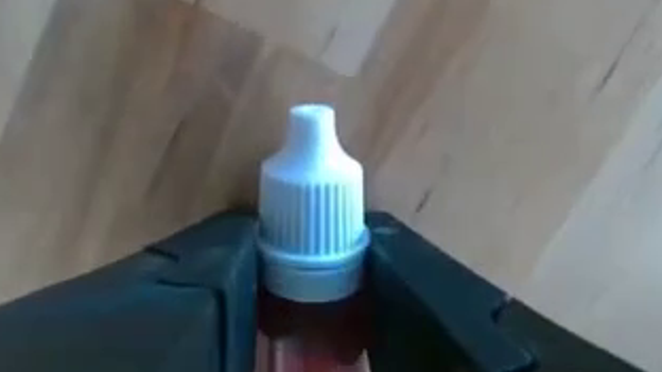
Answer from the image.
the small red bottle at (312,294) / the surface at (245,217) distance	1.4 cm
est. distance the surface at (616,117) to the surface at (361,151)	3.7 cm
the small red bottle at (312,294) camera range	9.0 cm
